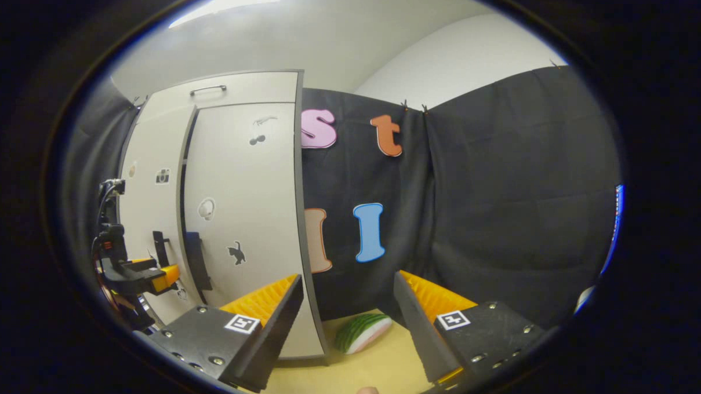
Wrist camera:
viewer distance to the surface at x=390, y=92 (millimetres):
1409
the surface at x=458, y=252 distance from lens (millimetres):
864
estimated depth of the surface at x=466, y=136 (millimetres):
840
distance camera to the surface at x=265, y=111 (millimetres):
393
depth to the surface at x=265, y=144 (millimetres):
390
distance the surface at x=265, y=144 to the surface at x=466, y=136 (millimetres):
990
